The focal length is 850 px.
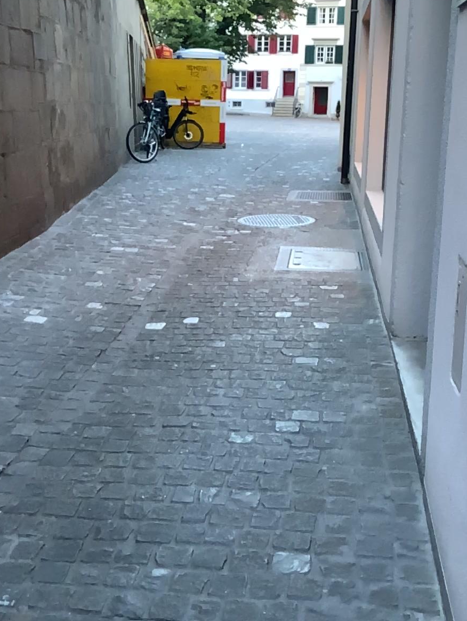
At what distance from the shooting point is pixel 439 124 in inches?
130

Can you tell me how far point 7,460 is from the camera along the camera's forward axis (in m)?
2.91

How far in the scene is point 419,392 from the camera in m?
3.17

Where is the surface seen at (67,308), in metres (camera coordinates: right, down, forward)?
(-0.90, -0.01, 4.62)

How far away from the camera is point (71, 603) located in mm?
2153

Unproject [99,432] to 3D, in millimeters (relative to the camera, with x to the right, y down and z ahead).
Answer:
(-487, 442, 3135)

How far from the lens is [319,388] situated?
3.53m

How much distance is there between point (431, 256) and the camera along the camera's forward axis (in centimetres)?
327

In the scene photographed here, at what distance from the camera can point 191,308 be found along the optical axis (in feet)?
15.2

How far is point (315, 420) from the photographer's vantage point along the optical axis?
10.6ft

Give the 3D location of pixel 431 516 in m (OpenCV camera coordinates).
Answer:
(0.54, 0.56, 2.41)

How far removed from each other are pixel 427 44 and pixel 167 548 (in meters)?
2.32

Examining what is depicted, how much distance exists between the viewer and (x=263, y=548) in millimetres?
2383
